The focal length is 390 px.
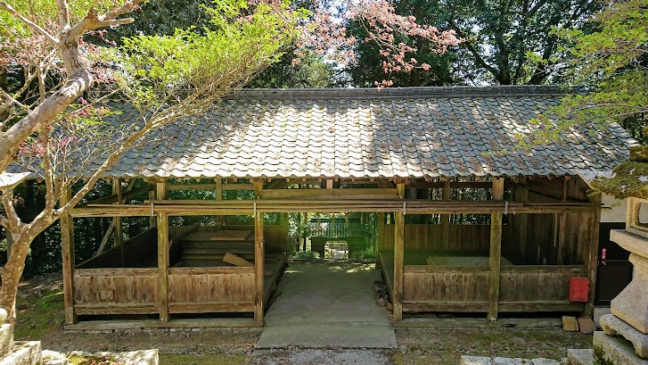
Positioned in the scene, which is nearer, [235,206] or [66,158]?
[66,158]

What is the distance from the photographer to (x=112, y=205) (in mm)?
7793

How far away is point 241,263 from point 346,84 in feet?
36.1

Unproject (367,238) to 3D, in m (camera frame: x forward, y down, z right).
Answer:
(15.13, 2.16, 1.69)

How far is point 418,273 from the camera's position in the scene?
8.12 meters

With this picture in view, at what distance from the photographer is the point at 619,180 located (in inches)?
141

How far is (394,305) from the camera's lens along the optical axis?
8120 millimetres

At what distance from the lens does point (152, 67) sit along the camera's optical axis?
22.5 ft

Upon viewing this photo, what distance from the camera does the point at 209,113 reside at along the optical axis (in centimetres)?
952

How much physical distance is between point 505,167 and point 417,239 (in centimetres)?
515

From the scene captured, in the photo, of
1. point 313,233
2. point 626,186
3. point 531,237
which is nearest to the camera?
point 626,186

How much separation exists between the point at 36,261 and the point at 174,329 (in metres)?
7.30

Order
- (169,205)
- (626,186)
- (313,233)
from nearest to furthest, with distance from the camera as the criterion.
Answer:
(626,186) < (169,205) < (313,233)

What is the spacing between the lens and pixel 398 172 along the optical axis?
6.95 m

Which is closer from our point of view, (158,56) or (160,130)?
(158,56)

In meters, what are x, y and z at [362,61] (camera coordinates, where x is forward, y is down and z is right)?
(15.86, -4.88, 1.55)

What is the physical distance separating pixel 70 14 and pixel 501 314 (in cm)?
969

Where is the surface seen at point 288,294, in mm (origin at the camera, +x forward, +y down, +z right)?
(9963, 2809, -894)

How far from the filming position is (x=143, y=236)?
36.4ft

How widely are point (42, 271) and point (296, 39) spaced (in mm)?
10764

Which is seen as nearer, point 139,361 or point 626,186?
point 626,186

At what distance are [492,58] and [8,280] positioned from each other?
1672 centimetres

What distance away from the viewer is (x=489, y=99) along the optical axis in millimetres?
10015
